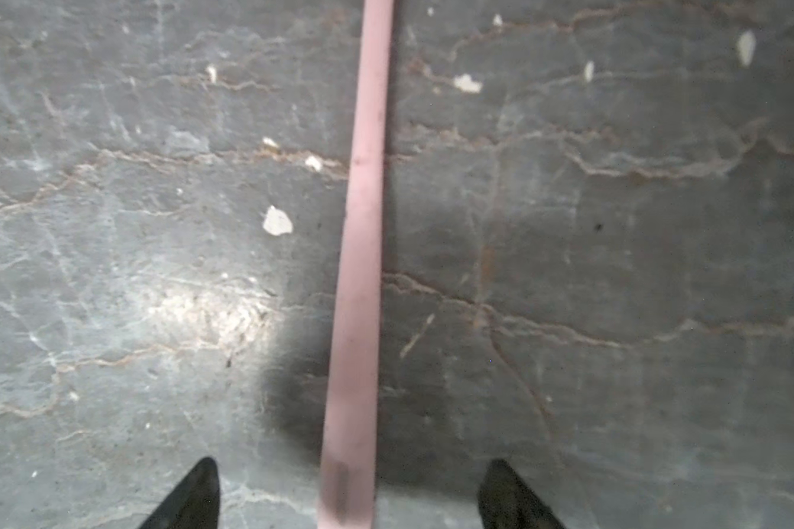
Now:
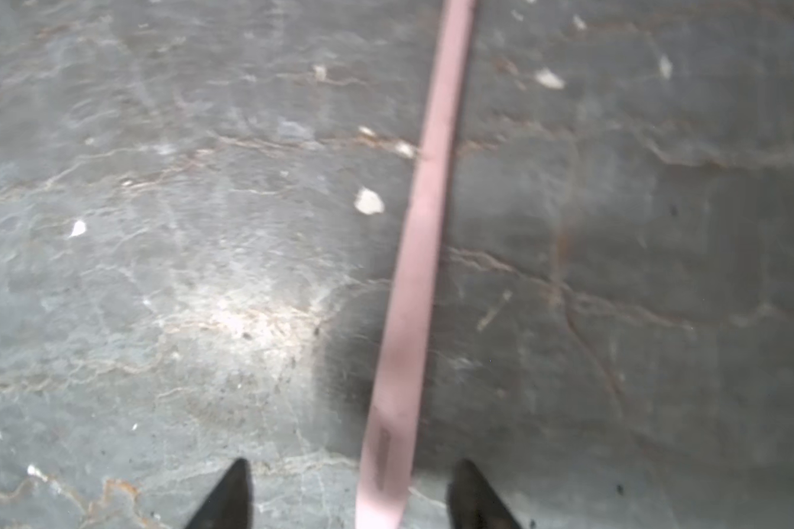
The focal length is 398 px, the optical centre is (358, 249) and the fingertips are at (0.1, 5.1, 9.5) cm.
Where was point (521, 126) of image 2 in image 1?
[438, 135]
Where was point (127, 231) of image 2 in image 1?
[2, 259]
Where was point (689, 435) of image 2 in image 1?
[614, 452]
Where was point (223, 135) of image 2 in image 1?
[105, 148]
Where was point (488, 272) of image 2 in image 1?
[409, 295]
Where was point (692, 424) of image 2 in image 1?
[617, 441]
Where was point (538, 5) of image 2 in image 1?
out of view
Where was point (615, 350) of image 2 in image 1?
[541, 371]
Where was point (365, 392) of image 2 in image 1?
[287, 426]
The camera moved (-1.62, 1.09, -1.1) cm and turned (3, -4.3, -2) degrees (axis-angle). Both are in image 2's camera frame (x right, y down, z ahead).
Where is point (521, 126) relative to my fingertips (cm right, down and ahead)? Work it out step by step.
Same point in image 1: (438, 135)
Lens distortion: small
Corrected for the turn = (438, 135) rotated by (-3, 4.3, 2) degrees = (472, 159)
Disparity in x = 472 − 521 = -49 px
Pixels from centre = 472 − 358 = 114 px
Depth = (focal length × move right − pixels from centre × move ahead) ÷ disparity = (398 × (-1.62) − 114 × (-1.1)) ÷ (-49) = (-644.76 − (-125.4)) ÷ (-49) = -519.36 ÷ (-49) = 10.6 cm
Right of the camera ≈ 4.4 cm
Down from the camera ≈ -3.1 cm
From the fingertips = (right, down, depth) − fingertips = (4.4, -3.1, 10.6) − (0.1, 5.1, 9.5) = (4.3, -8.2, 1.1) cm
Between the fingers? no
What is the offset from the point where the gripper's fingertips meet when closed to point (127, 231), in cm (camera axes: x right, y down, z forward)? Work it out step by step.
Same point in image 1: (2, 259)
Lens distortion: small
Corrected for the turn = (2, 259) rotated by (-3, 4.3, 2) degrees = (51, 267)
Disparity in x = 51 − 127 = -76 px
Pixels from centre = 51 − 358 = -307 px
Depth = (focal length × move right − pixels from centre × move ahead) ÷ disparity = (398 × (-1.62) − (-307) × (-1.1)) ÷ (-76) = (-644.76 − 337.7) ÷ (-76) = -982.46 ÷ (-76) = 12.9 cm
Right of the camera = (x − centre x) × depth ÷ focal length = (127 − 358) × 12.9 ÷ 398 = -7.5 cm
Down from the camera = (y − centre y) × depth ÷ focal length = (231 − 249) × 12.9 ÷ 398 = -0.6 cm
From the fingertips = (right, down, depth) − fingertips = (-7.5, -0.6, 12.9) − (0.1, 5.1, 9.5) = (-7.6, -5.7, 3.4) cm
Between the fingers? no
